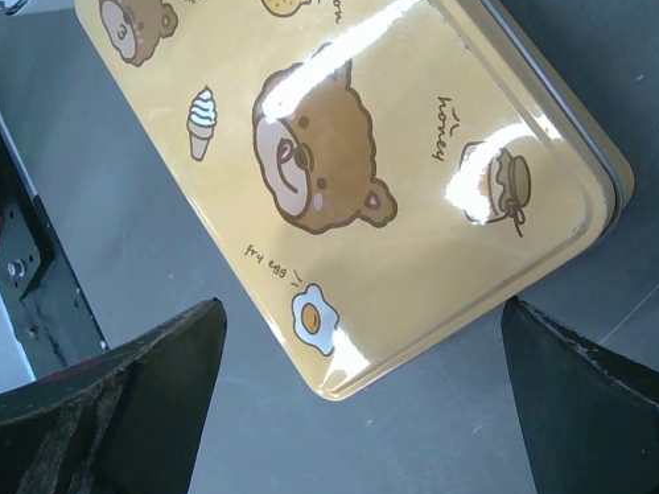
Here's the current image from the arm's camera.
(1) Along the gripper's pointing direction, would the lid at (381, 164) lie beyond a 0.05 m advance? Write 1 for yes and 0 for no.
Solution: 0
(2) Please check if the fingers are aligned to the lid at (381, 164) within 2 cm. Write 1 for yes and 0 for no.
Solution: 0
